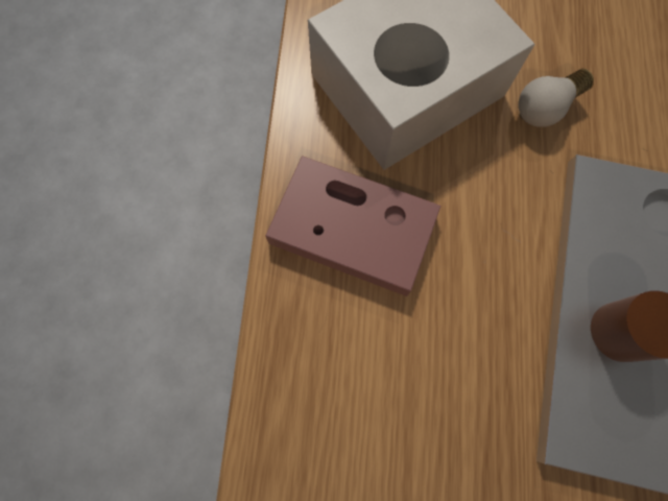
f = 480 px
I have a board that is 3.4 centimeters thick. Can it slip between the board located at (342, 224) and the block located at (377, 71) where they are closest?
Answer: no
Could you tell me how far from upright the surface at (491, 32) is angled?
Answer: 90 degrees
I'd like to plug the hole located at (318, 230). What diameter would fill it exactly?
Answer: 0.6 centimeters
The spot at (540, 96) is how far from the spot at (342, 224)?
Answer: 13.4 centimeters
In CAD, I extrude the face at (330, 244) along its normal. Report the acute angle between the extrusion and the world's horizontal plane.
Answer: 90 degrees
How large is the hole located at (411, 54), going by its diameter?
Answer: 4.0 centimeters
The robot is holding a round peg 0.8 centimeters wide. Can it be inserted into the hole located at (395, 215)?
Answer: yes
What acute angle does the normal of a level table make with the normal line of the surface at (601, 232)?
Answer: 0 degrees
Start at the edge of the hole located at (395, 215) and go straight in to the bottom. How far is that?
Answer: 0.4 centimeters
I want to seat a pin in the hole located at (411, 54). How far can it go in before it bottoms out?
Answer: 3.8 centimeters
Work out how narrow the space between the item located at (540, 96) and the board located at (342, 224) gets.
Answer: 7.8 centimeters
